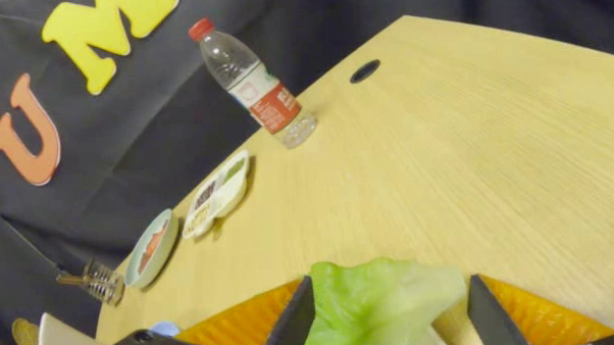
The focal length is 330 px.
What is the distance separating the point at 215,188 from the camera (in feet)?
1.832

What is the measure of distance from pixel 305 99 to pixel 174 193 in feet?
1.672

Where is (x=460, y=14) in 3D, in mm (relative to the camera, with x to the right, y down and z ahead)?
(364, -454, 666)

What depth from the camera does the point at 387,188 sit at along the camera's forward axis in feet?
0.870

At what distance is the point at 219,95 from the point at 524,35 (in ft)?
2.167

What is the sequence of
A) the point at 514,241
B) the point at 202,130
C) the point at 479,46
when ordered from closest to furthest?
the point at 514,241 < the point at 479,46 < the point at 202,130

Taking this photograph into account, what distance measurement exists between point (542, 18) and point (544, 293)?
0.857 m

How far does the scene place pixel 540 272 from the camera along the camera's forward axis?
0.423 feet

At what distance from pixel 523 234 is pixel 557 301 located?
0.168 ft

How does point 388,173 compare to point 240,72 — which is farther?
point 240,72

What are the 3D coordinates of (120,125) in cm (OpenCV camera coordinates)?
(-50.6, -11.8, 75.7)

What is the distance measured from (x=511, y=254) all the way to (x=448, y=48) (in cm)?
29.8

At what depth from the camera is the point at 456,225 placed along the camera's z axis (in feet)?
0.625

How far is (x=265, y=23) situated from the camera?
673 millimetres

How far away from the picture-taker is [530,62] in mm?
219

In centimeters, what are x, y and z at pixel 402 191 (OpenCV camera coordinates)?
(7.3, 1.8, 24.8)

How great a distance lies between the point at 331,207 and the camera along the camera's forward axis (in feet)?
1.001

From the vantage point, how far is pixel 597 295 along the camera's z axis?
9.6cm

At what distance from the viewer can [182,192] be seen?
86.5 cm

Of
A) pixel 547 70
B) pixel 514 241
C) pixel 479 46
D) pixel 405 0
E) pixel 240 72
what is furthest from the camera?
pixel 405 0

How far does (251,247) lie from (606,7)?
80.8 centimetres

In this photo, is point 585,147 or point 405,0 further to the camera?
point 405,0

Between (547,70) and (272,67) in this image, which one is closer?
(547,70)
